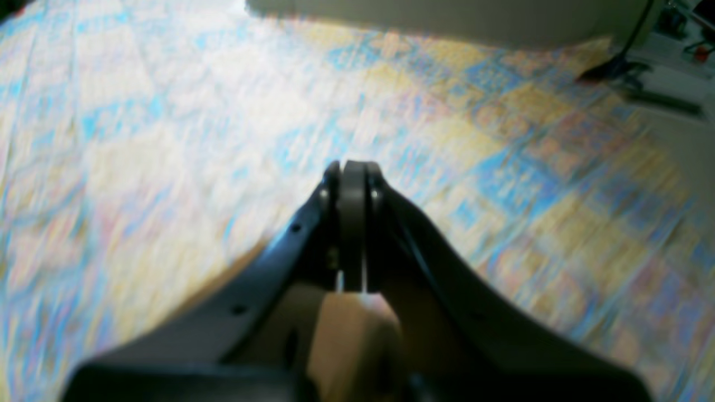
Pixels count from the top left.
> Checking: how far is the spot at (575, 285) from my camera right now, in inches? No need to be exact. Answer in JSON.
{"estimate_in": 10}
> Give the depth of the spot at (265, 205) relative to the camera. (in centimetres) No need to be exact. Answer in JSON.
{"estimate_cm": 29}
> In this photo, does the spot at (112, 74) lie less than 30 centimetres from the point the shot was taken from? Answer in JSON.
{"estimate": false}
